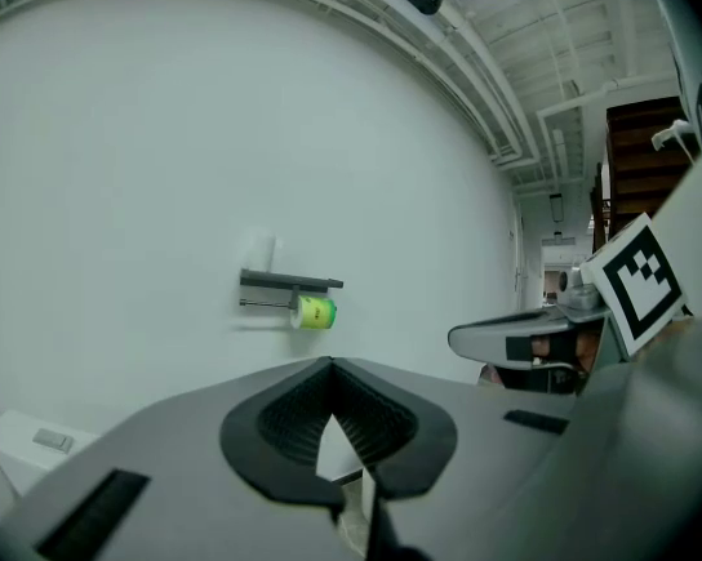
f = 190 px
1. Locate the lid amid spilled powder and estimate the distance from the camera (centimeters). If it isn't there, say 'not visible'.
not visible
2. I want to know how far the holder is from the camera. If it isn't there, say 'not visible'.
~49.0 cm
